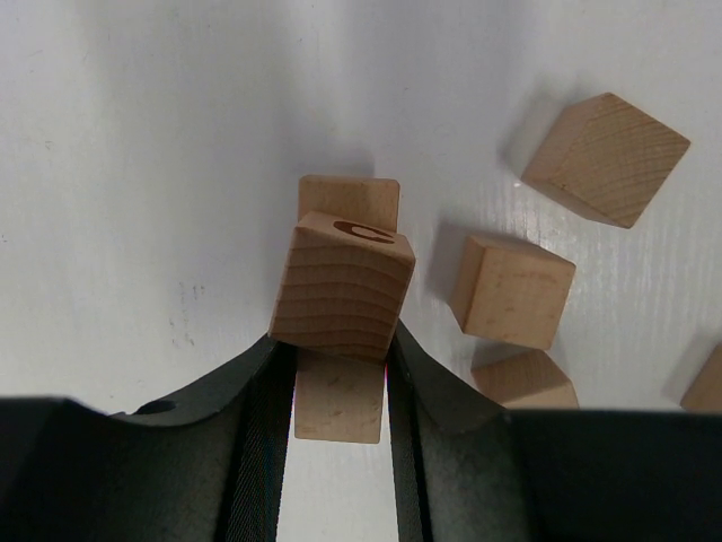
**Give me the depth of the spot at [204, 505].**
The spot at [204, 505] sits about 6.4 centimeters away.

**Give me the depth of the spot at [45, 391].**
The spot at [45, 391] sits about 18.8 centimeters away.

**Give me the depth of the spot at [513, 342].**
The spot at [513, 342] sits about 14.2 centimeters away.

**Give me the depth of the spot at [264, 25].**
The spot at [264, 25] sits about 15.1 centimeters away.

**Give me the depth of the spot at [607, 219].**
The spot at [607, 219] sits about 13.6 centimeters away.

